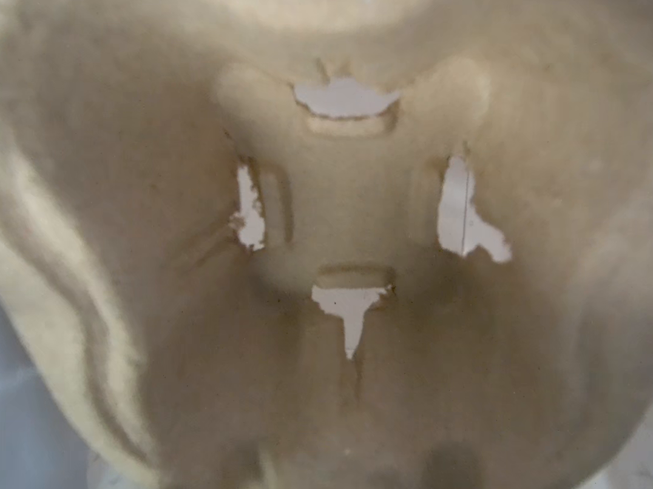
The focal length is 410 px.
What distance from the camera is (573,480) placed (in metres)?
0.066

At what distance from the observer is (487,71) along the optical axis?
0.063 metres

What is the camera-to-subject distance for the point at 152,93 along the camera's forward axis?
64 mm

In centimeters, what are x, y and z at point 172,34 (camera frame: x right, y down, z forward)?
(-2.0, -2.6, 5.7)

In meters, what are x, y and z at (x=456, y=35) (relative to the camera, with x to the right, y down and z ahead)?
(0.018, -0.026, 0.055)

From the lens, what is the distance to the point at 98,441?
0.237 feet

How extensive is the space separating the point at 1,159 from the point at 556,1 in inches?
2.82

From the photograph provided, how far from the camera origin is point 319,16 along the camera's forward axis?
52 mm

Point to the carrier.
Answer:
[340,223]

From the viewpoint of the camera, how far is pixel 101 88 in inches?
2.32

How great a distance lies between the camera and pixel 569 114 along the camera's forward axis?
5.7cm

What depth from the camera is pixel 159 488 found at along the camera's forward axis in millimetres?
74

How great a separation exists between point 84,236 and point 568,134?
71 millimetres

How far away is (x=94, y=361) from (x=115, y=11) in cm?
4.9
